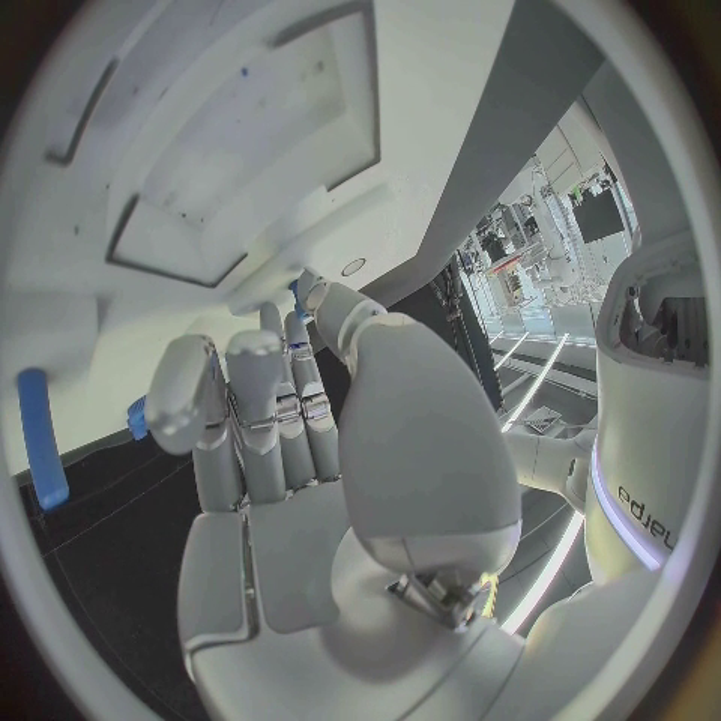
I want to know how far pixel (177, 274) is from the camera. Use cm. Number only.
4.4
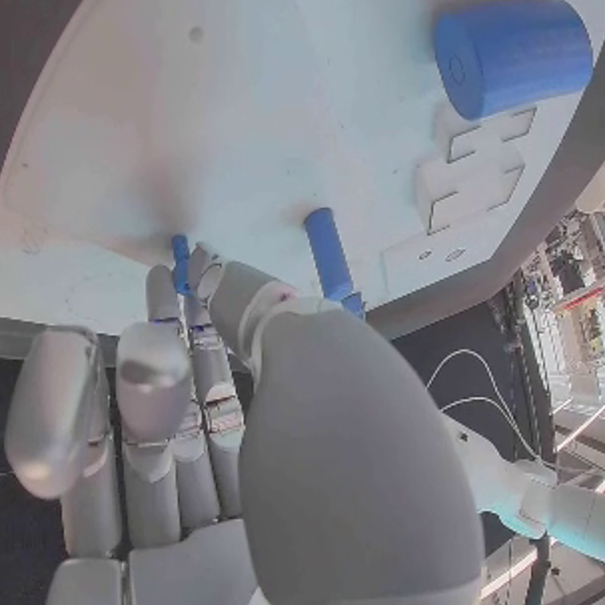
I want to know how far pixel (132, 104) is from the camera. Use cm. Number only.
7.4
